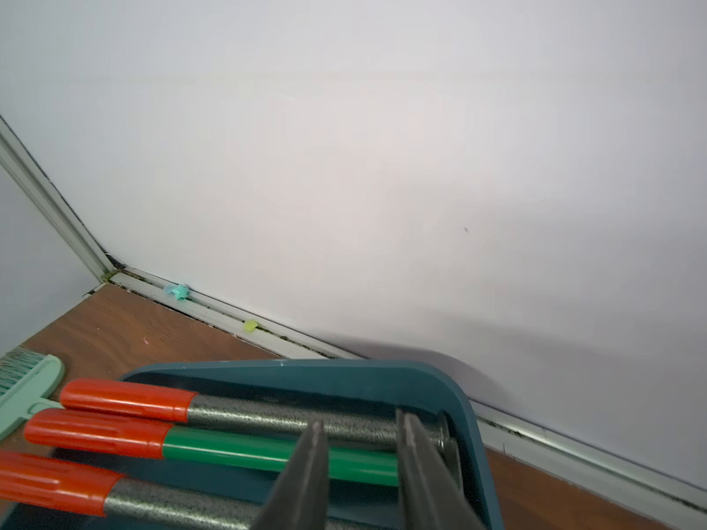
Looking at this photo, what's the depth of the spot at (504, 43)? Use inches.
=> 5.2 inches
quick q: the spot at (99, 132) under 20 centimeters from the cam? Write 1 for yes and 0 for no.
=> 0
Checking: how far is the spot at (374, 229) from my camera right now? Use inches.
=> 9.0 inches
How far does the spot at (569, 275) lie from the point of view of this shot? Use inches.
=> 7.0 inches
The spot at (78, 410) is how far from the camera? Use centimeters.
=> 25.5 centimeters
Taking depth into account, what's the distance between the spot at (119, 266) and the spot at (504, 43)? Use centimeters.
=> 68.3 centimeters
